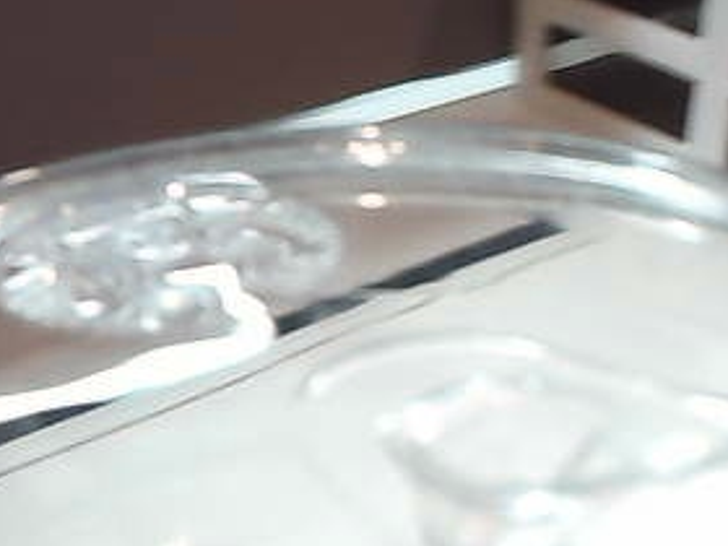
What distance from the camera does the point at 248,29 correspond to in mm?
533

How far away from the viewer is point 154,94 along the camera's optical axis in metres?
0.522

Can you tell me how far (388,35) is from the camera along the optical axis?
22.70 inches

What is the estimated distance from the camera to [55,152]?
50.8 cm

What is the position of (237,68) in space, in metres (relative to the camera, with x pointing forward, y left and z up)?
(0.540, 0.054, 0.088)

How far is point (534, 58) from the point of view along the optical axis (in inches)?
24.16

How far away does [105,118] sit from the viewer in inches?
20.22

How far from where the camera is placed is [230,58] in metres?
0.534

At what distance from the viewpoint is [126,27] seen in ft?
1.643

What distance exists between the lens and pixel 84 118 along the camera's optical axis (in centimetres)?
50.8

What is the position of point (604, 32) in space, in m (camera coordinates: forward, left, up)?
(0.567, -0.115, 0.114)
